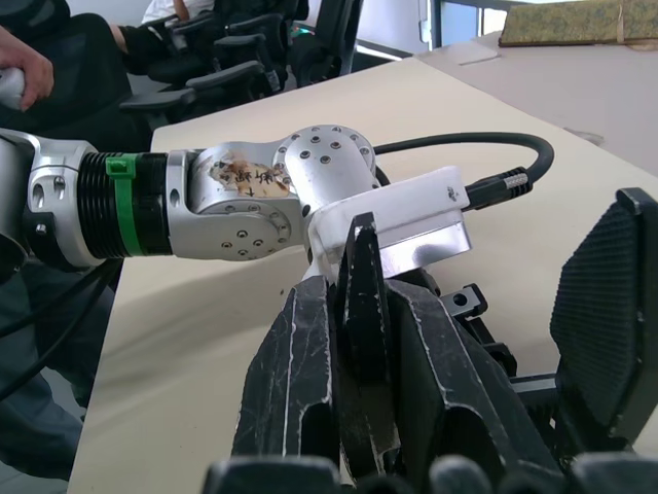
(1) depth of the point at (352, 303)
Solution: Approx. 76 millimetres.
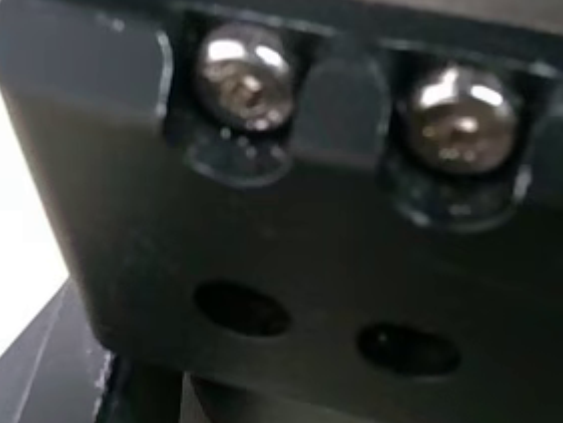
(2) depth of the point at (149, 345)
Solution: Approx. 55 millimetres.
